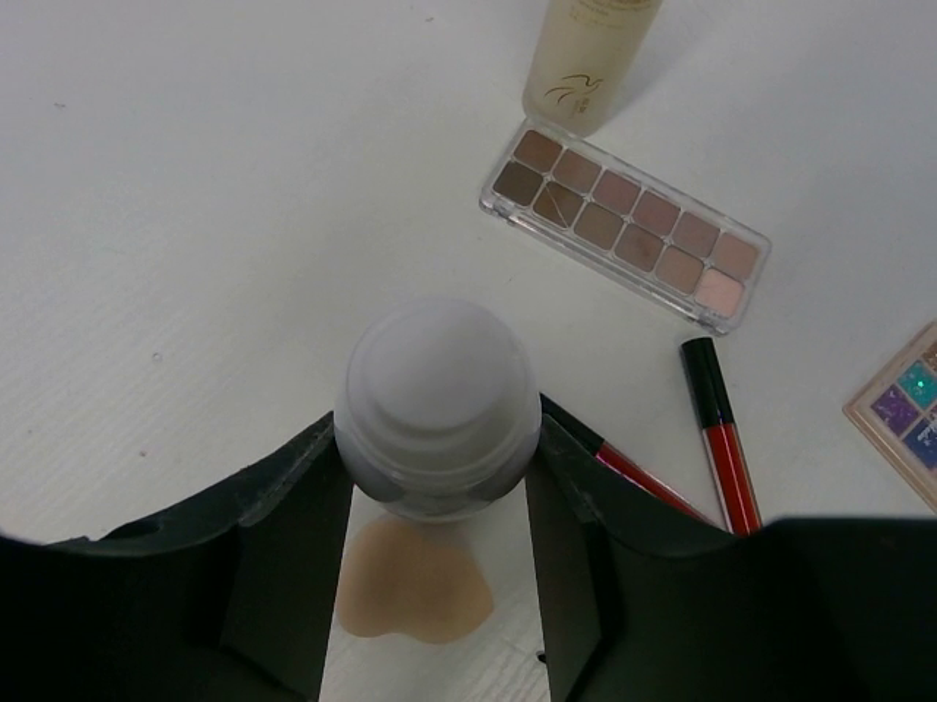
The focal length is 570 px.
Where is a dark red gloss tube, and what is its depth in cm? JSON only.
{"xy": [700, 364], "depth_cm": 24.1}
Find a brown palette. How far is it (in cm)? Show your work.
Position in the image: (678, 252)
Opposite edges: (502, 158), (750, 290)
Size in pixels = sqrt((750 - 502)**2 + (290 - 158)**2) = 281 px
Actual size ~ 13.0 cm
Depth = focal length * actual size / size in pixels = 570 * 13.0 / 281 = 26.4 cm
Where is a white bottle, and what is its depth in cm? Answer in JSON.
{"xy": [590, 37], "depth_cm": 21.6}
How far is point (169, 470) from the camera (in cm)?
21.8
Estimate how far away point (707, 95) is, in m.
0.289
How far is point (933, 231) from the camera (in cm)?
27.9
